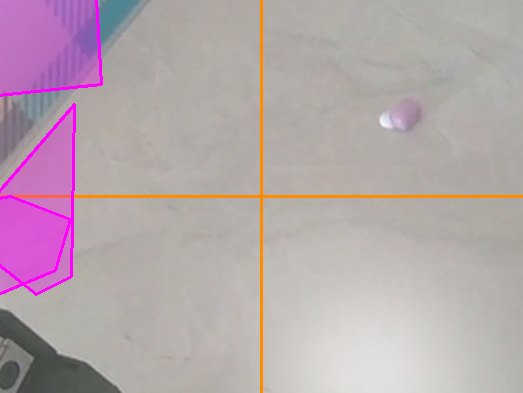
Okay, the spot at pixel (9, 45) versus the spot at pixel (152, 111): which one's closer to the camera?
spot at pixel (152, 111)

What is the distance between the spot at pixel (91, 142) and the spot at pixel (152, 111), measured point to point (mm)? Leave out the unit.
57

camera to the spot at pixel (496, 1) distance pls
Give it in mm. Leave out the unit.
536

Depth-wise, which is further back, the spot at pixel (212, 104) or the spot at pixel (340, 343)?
spot at pixel (212, 104)

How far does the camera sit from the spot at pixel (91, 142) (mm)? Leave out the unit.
630

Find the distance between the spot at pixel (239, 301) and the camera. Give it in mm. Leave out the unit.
470

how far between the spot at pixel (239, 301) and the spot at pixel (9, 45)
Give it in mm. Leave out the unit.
390

